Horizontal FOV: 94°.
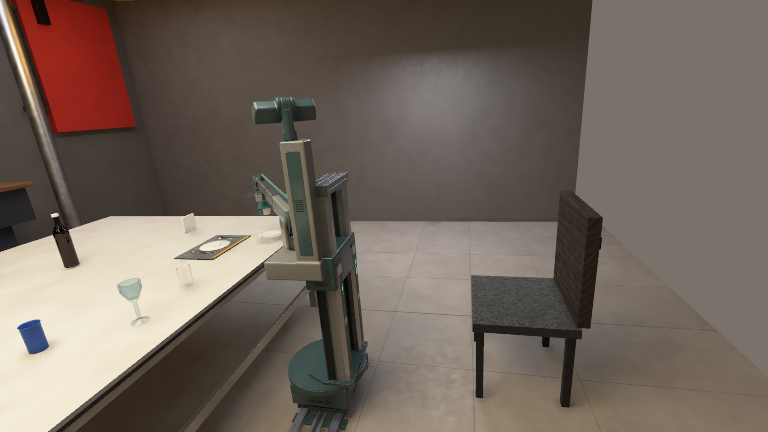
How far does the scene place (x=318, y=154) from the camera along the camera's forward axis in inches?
201.50

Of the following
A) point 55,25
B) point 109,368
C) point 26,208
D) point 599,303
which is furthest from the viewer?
point 55,25

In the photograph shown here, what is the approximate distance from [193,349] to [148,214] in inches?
155.68

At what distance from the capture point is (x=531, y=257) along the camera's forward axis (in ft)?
12.160

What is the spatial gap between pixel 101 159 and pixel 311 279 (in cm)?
495.0

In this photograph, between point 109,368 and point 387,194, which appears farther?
point 387,194

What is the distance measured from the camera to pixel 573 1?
3.957 metres

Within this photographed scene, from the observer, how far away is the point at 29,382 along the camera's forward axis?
123.6 centimetres

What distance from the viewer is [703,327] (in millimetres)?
2455

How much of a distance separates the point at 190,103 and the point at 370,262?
3751 mm

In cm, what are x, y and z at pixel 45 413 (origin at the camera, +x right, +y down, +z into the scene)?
(-103.0, 60.1, 109.6)

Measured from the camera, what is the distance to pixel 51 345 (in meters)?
1.439

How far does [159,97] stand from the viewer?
5.386 metres

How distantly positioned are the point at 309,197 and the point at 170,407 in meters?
1.611

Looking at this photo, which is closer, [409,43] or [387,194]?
[409,43]

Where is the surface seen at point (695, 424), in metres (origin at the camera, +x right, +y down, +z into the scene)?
(1.520, 1.017, 1.758)

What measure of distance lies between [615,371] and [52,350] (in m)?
2.782

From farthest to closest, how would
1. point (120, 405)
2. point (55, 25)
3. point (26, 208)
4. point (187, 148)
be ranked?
point (187, 148) > point (55, 25) > point (26, 208) > point (120, 405)

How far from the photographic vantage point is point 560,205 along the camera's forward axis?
2.079 metres

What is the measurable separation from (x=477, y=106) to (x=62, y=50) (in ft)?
16.767

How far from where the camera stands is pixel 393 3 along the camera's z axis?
434.1cm

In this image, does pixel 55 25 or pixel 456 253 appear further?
pixel 55 25

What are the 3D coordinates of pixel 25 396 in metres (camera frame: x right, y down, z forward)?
(-1.166, 0.587, 1.172)
